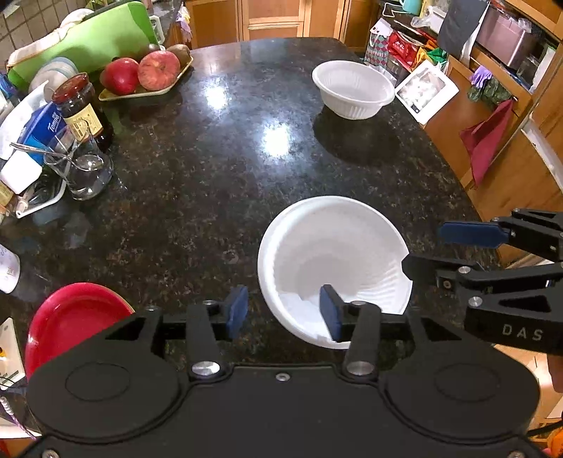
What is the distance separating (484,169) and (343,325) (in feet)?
4.662

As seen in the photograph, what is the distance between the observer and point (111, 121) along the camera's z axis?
31.4 cm

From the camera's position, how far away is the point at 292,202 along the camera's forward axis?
262 millimetres

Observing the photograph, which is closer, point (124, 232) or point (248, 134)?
point (124, 232)

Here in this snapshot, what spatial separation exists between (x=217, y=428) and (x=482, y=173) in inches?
58.50

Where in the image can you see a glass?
[81,169]

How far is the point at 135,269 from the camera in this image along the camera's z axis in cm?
21.8

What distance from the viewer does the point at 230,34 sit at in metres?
1.846

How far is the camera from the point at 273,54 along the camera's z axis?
0.416 meters

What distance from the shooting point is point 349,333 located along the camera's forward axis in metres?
0.088

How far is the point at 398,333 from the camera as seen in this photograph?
3.28 inches

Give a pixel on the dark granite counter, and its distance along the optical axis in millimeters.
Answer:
[211, 183], 267 millimeters

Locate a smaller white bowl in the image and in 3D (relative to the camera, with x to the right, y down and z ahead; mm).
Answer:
(354, 90), at (101, -204, 338)

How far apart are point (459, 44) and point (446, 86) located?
11.25 inches

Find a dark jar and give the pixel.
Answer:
[83,109]

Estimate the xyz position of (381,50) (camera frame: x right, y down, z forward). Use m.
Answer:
(0.821, -1.528, 1.757)

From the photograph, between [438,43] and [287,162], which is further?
[438,43]

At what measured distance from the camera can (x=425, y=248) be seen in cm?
24.6

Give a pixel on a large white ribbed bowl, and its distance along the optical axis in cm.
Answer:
[334,261], 18.2 cm

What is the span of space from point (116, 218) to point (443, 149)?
5.771 feet

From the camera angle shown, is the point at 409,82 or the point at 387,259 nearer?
the point at 387,259

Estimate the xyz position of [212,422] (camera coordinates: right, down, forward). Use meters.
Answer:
(-0.015, 0.039, 0.041)

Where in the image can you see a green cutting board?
[84, 39]
